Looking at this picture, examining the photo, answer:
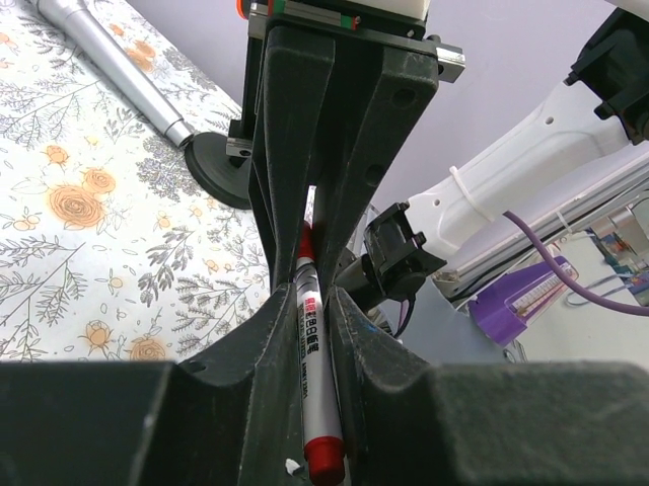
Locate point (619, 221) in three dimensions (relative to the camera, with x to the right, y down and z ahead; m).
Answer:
(0.509, -0.043, 0.661)

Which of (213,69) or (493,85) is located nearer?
(493,85)

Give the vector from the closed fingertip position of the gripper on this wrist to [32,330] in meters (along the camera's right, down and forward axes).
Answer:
(-0.182, 0.036, 0.105)

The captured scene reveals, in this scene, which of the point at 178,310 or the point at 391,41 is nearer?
the point at 391,41

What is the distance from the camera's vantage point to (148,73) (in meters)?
0.51

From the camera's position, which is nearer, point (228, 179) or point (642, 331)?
point (228, 179)

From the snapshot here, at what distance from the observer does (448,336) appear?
0.68 m

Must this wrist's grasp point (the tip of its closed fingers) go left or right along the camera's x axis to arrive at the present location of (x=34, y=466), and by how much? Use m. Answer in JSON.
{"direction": "left", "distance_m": 0.020}

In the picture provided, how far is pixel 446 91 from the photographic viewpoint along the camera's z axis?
2.047ft

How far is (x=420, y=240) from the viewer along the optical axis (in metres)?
0.41

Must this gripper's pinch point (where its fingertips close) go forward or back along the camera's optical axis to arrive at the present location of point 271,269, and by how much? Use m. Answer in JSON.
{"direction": "forward", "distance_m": 0.046}

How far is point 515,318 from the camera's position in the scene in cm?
76.3

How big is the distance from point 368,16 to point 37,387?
0.14 metres

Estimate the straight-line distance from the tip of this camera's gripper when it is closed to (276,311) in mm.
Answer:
38

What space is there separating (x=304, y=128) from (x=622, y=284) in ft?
10.73

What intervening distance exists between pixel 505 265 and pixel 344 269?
1.325 ft

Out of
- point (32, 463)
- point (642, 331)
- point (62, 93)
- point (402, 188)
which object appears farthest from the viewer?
point (642, 331)

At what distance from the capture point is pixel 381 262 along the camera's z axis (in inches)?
17.09

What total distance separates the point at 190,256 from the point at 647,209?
763 millimetres

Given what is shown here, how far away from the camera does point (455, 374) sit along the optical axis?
34 mm

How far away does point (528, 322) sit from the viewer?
0.80m

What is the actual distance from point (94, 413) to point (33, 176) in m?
0.36

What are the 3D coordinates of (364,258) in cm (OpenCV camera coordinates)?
(5.8, 1.5, 48.3)

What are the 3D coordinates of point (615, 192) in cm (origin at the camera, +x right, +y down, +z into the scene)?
(48.3, -8.7, 63.5)

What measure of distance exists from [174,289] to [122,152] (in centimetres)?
16.0

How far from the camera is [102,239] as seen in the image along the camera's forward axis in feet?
1.08

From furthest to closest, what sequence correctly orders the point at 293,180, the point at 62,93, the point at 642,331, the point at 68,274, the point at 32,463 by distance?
the point at 642,331, the point at 62,93, the point at 68,274, the point at 293,180, the point at 32,463
